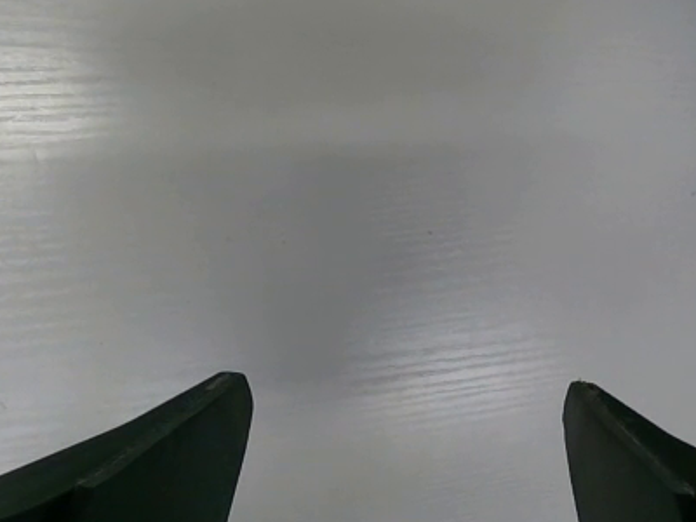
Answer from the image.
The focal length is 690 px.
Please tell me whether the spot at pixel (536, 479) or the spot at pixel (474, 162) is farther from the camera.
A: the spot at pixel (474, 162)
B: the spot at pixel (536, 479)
B: the spot at pixel (536, 479)
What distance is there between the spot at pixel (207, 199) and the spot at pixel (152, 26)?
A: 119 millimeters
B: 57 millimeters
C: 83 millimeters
B: 57 millimeters
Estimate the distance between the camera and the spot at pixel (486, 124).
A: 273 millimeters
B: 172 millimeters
A: 273 millimeters
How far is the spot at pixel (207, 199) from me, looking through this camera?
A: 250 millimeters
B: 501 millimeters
A: 250 millimeters
